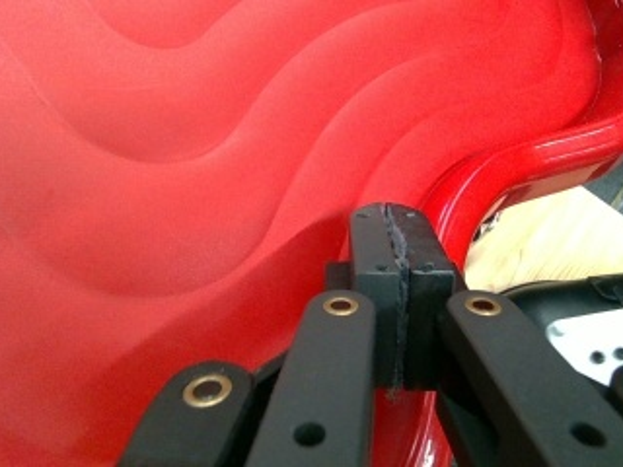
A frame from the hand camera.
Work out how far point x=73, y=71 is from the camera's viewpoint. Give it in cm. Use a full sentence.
The range from the camera to point x=73, y=71 is 9.1 centimeters.

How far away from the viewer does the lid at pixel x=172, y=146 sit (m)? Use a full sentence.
In camera coordinates, the lid at pixel x=172, y=146 has a depth of 0.098 meters.

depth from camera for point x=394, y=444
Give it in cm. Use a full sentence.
Point x=394, y=444 appears at a camera distance of 8.8 centimeters.

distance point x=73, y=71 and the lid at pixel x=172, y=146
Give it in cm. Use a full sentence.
Measured in 3D, the distance from point x=73, y=71 to the lid at pixel x=172, y=146 is 2.4 centimeters.

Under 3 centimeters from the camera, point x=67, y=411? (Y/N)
N

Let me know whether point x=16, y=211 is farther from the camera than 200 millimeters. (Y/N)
N

